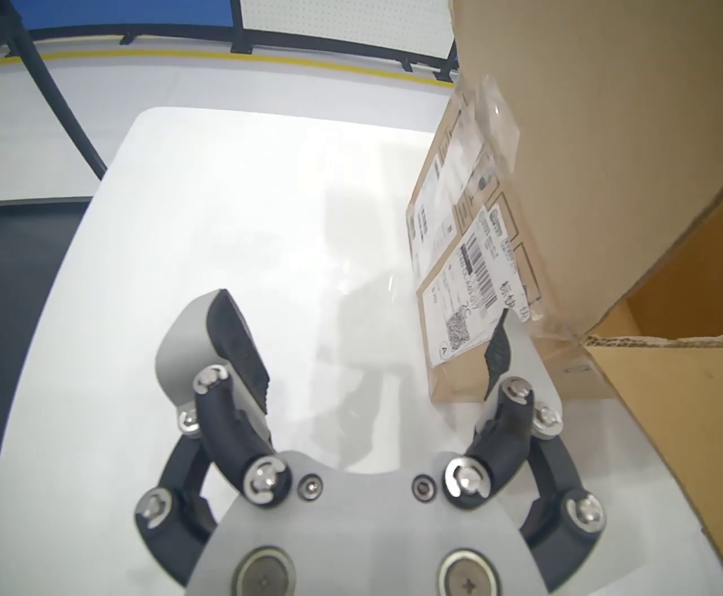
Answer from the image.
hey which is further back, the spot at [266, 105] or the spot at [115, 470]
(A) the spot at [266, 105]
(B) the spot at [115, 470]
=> (A)
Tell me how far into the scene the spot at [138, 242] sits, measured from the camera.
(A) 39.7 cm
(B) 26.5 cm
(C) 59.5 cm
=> (B)
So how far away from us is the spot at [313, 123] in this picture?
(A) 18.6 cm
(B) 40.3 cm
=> (B)
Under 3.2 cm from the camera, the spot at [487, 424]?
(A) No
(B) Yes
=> (A)
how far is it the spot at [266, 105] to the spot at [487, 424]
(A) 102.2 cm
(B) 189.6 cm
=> (B)
